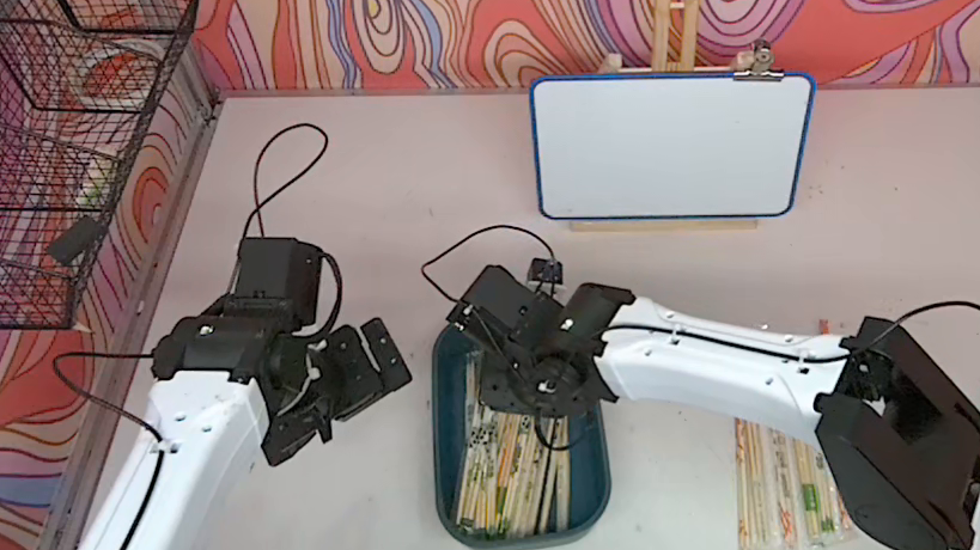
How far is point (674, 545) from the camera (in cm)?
84.6
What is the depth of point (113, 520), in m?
0.465
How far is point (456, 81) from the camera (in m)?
1.251
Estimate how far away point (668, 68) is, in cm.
92.0
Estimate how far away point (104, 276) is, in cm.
102.7
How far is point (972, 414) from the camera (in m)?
0.561
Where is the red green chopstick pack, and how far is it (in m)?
(753, 446), 0.902 m
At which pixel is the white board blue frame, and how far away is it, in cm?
(643, 146), 96.4 cm
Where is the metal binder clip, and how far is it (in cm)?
(758, 63), 88.5 cm
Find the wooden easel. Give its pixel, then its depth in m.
(683, 60), 0.913 m
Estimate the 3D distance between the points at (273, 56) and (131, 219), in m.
0.287
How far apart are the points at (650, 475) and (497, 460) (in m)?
0.157
